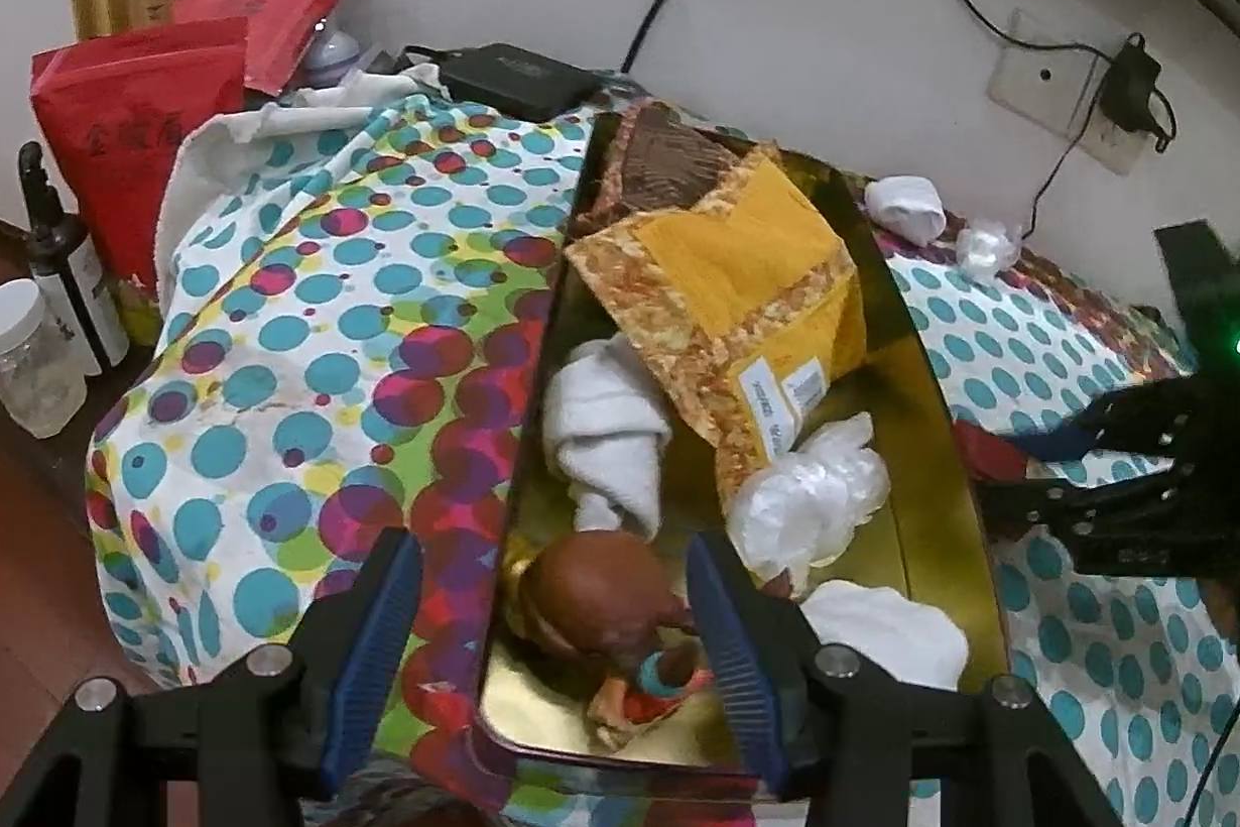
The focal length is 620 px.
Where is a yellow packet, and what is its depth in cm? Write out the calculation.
Position in the image: (725, 273)
Edges: (678, 207), (809, 416)
Size in pixels = √((809 - 678)² + (416 - 207)²) = 247 px
Physical size ≈ 8.9 cm
Distance from the camera = focal length · physical size / size in pixels = 620 · 8.9 / 247 = 22.3 cm
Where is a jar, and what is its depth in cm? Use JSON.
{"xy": [24, 364], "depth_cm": 33.0}
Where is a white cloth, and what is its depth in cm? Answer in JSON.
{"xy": [604, 425], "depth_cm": 19.6}
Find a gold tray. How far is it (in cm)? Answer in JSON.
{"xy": [926, 384], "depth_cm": 21.5}
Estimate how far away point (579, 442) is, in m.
0.197
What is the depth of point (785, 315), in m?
0.212
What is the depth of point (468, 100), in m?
0.453
